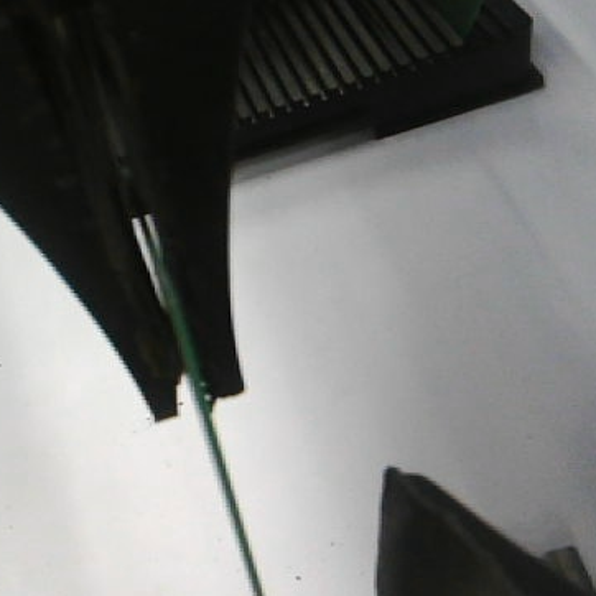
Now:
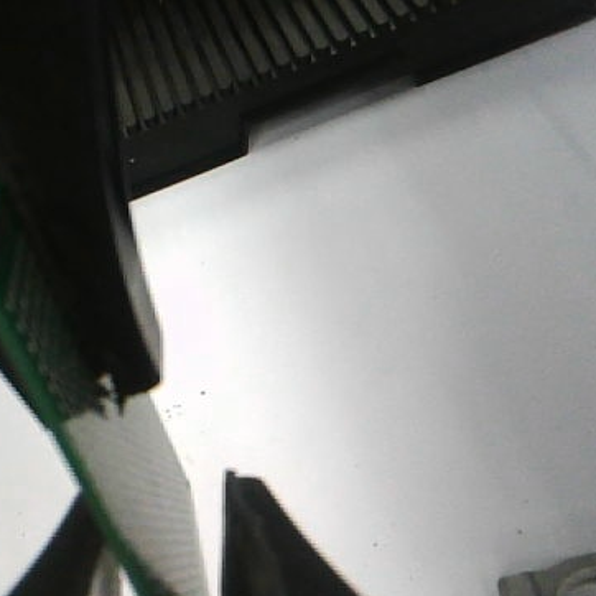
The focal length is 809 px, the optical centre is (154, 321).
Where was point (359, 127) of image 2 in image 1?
[325, 172]
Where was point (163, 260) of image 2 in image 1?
hidden
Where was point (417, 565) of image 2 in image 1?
[367, 561]
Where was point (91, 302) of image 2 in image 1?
[206, 328]
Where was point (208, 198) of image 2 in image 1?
hidden
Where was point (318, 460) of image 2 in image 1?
[283, 467]
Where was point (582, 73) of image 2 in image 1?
[518, 139]
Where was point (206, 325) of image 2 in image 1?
hidden
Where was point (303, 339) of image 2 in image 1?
[272, 359]
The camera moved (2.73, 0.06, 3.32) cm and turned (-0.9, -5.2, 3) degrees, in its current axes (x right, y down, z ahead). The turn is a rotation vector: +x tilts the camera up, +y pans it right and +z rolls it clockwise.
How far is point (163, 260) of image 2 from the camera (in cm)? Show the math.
Same point in image 1: hidden, so can't triangulate
Estimated depth ≈ 37.7 cm
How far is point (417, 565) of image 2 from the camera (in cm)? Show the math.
Same point in image 1: (367, 561)
Lens distortion: small
Corrected for the turn = (367, 561) rotated by (0.9, 5.2, -3) degrees = (459, 540)
Disparity in x = 459 − 417 = 42 px
Pixels from centre = 459 − 154 = 305 px
Depth = (focal length × move right − pixels from centre × move ahead) / disparity = (809 × 2.73 − 305 × 3.32) / 42 = (2208.57 − 1012.6) / 42 = 1195.97 / 42 = 28.5 cm
